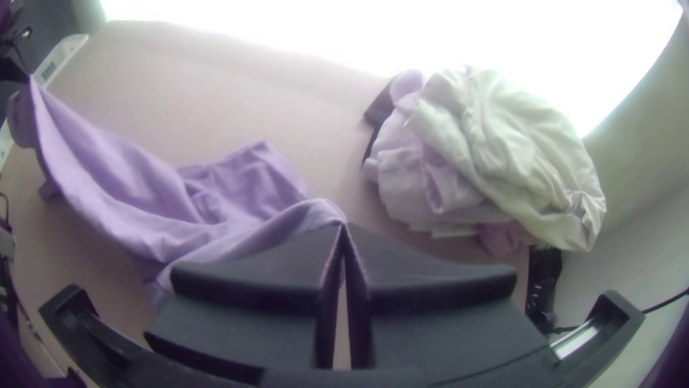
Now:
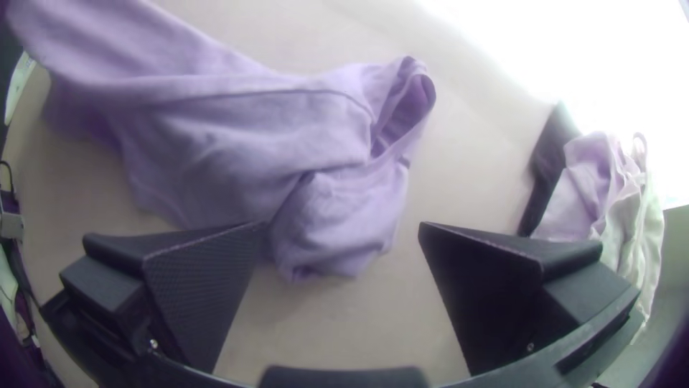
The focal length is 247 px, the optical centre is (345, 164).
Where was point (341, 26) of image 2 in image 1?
[217, 73]
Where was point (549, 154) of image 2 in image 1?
[384, 106]
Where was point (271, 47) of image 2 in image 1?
[179, 93]
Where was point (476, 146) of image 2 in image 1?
[307, 116]
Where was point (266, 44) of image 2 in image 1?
[176, 92]
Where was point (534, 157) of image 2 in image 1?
[368, 112]
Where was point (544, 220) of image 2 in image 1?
[376, 143]
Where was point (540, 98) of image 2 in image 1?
[376, 75]
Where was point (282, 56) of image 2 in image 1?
[184, 96]
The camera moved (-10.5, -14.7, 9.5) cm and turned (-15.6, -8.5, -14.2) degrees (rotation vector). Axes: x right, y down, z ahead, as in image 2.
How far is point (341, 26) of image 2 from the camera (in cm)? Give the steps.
Same point in image 1: (217, 73)
Lens distortion: too large to triangulate
Depth by eye: about 22.5 cm
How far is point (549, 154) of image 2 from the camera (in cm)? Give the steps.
Same point in image 1: (384, 106)
Lens distortion: too large to triangulate
Depth by eye: about 22.6 cm
